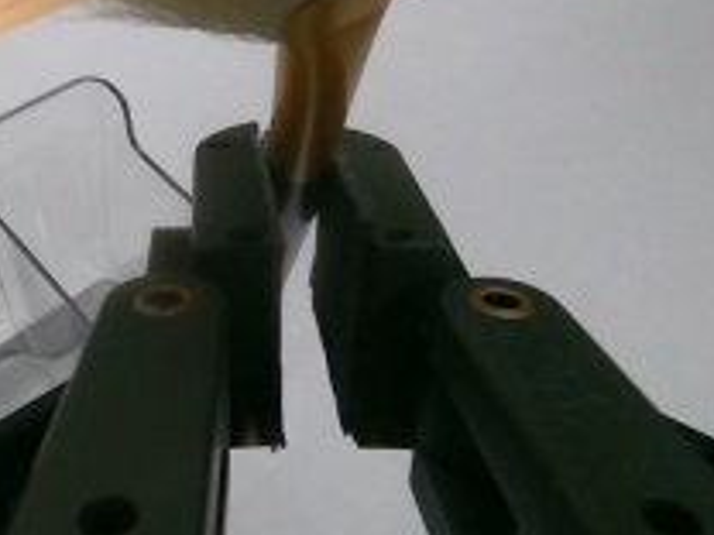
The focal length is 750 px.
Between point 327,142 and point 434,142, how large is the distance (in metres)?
0.260

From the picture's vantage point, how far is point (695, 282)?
13.35 inches

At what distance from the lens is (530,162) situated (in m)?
0.363

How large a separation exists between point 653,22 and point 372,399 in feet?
1.374

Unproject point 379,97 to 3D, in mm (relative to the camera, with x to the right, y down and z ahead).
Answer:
(10, -83, 370)

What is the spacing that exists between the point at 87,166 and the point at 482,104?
22.0 cm

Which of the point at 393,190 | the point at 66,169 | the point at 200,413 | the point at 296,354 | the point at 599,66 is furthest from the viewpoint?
the point at 599,66

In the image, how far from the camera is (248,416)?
90mm

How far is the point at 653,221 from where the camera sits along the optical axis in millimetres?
356

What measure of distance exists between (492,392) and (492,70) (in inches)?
13.82

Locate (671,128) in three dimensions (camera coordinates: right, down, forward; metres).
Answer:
(0.154, -0.069, 0.395)

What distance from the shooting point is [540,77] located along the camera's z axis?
401 mm

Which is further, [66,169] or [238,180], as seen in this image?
[66,169]

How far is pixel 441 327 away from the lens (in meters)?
0.081

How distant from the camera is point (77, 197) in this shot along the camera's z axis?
0.230 m

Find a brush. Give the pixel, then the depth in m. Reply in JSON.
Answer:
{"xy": [317, 90], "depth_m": 0.098}

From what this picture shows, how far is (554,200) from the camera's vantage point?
352mm

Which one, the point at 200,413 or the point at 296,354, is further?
the point at 296,354
